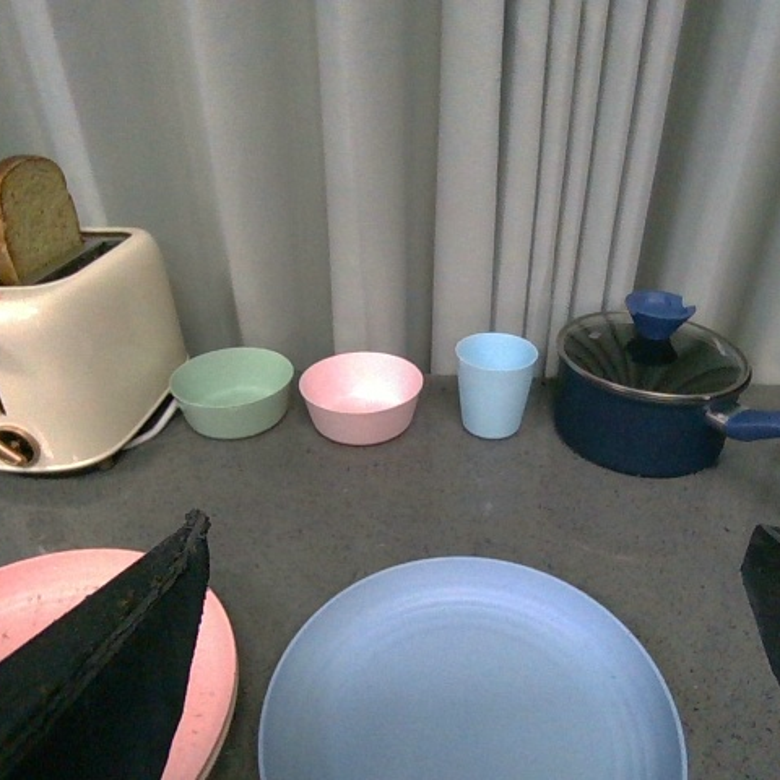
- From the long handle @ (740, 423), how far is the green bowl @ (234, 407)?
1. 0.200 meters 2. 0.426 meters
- 2
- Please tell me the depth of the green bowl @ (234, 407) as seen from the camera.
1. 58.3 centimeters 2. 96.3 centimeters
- 1
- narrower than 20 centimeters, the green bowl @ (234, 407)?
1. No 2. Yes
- 2
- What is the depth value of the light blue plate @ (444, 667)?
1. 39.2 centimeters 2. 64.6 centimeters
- 1
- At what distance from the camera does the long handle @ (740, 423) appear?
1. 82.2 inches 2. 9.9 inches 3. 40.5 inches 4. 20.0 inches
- 4
